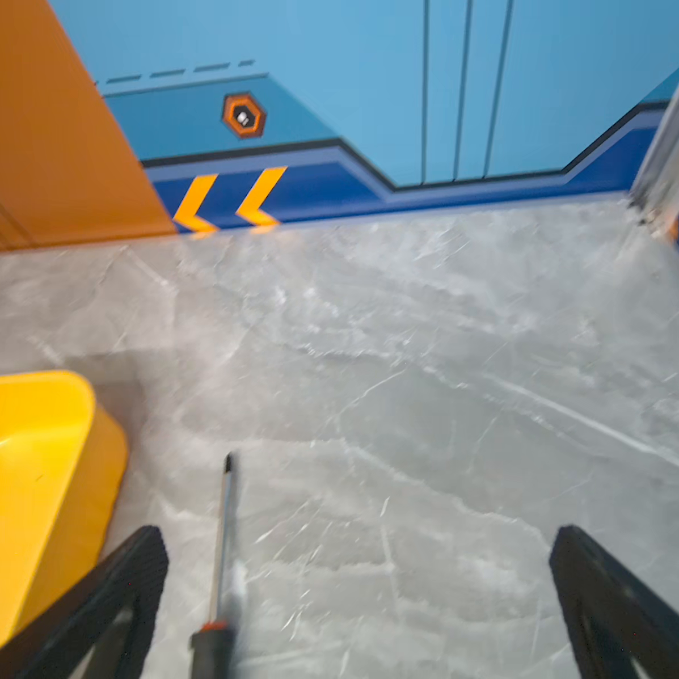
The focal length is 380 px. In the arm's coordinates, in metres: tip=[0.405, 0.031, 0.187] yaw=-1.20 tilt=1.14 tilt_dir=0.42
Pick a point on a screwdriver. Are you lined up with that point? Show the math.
Screwdriver: at (213, 642)
Going straight down, the gripper lands at: (395, 608)
Offset right in the picture ≈ -0.103 m
Offset up in the picture ≈ -0.015 m
Picture right, in the arm's axes = (cos(yaw), sin(yaw)) = (cos(-1.20), sin(-1.20)) = (0.362, -0.932)
Picture up, in the arm's axes = (-sin(yaw), cos(yaw)) = (0.932, 0.362)
Move = offset right × picture right + offset up × picture up = -0.103 × (0.362, -0.932) + (-0.015) × (0.932, 0.362) = (-0.051, 0.091) m
Target = tip + move = (0.405, 0.031) + (-0.051, 0.091) = (0.354, 0.122) m
Distance to move = √((-0.051)² + 0.091²) = 0.104 m
Lined up (within 0.02 m)? 0.104 ≥ 0.02, so no
